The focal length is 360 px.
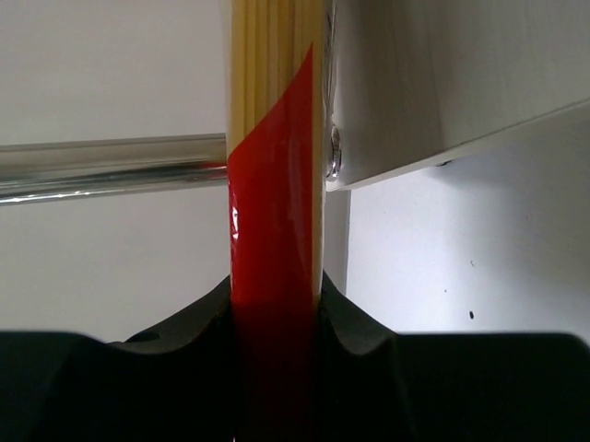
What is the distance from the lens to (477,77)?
92 millimetres

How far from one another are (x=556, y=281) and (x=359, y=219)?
0.188 m

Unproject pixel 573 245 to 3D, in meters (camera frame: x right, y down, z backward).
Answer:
(0.109, 0.008, -0.140)

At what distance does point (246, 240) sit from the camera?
0.304ft

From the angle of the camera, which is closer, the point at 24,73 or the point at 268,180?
the point at 268,180

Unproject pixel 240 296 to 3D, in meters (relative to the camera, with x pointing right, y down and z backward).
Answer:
(-0.014, 0.019, -0.095)

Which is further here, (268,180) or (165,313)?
(165,313)

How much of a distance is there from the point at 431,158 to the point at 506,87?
0.036 m

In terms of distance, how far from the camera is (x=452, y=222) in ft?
0.680

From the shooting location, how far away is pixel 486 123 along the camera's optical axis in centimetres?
9.1

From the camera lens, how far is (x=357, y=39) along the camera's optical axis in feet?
0.498

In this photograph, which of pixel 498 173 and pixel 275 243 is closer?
pixel 275 243

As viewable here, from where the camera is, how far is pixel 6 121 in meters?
0.287

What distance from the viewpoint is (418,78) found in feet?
0.380

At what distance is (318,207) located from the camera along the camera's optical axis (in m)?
0.096

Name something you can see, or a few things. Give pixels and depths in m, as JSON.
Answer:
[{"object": "chrome leg", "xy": [112, 168], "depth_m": 0.155}, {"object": "packet", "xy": [275, 212], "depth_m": 0.091}, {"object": "shelf board", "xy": [442, 83], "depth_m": 0.105}]

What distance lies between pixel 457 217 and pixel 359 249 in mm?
138

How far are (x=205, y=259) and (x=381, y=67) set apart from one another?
0.966 ft
